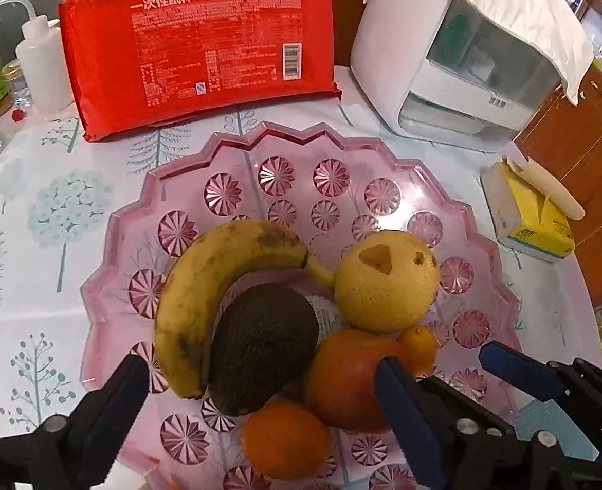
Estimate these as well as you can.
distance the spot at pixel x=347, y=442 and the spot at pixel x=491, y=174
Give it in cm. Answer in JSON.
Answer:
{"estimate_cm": 35.2}
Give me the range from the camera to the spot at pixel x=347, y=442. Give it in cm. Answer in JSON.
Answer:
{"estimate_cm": 16.8}
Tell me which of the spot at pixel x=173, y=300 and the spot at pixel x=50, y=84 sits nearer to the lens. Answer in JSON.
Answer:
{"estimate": "spot at pixel x=173, y=300"}
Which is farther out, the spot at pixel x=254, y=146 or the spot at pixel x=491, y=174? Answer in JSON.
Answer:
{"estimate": "spot at pixel x=491, y=174"}
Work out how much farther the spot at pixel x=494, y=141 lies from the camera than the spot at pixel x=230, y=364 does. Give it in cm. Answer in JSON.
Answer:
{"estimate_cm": 25.5}
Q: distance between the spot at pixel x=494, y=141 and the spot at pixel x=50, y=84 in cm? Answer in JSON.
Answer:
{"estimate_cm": 60.6}
